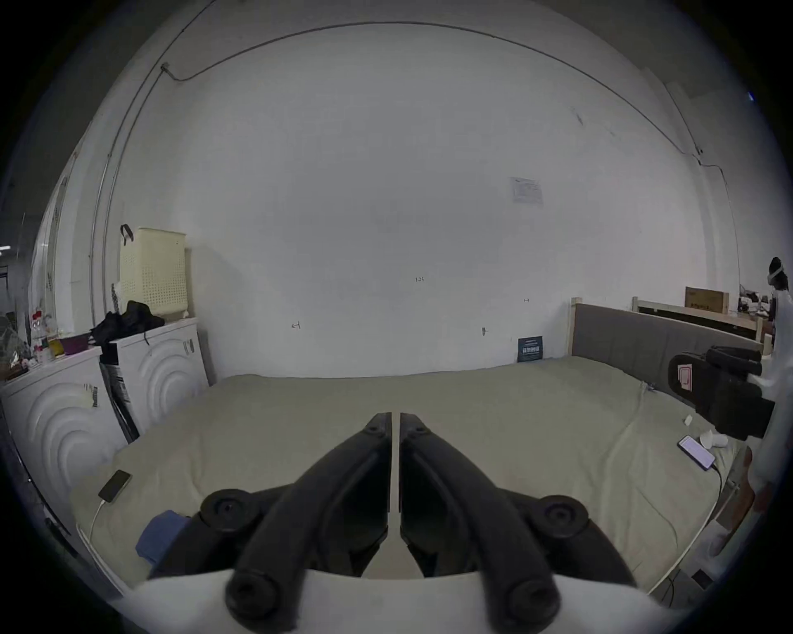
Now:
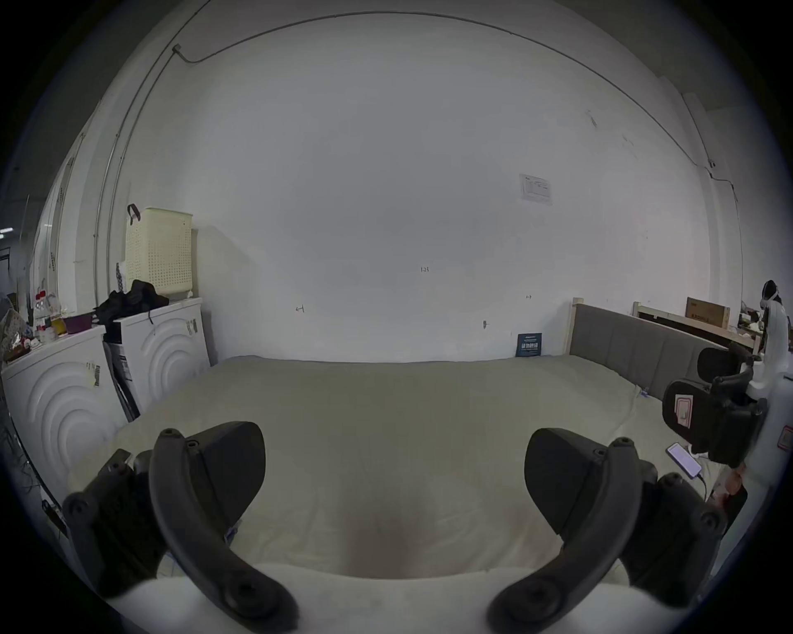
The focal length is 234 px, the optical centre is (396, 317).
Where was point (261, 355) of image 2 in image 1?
[259, 373]
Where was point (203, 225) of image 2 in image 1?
[196, 244]
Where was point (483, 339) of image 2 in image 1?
[483, 346]
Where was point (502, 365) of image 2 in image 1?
[505, 371]
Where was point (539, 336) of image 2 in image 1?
[540, 339]
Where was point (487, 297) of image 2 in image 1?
[484, 304]
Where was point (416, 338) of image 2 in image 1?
[415, 349]
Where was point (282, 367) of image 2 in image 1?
[280, 385]
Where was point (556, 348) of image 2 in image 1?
[558, 350]
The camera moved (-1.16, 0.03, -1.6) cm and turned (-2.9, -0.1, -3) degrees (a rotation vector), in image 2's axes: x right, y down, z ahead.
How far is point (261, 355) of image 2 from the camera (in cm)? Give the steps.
Same point in image 1: (259, 373)
Lens distortion: too large to triangulate
Depth by eye: about 120.6 cm
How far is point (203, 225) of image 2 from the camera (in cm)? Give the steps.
Same point in image 1: (196, 244)
Lens distortion: too large to triangulate
Depth by eye: about 104.0 cm
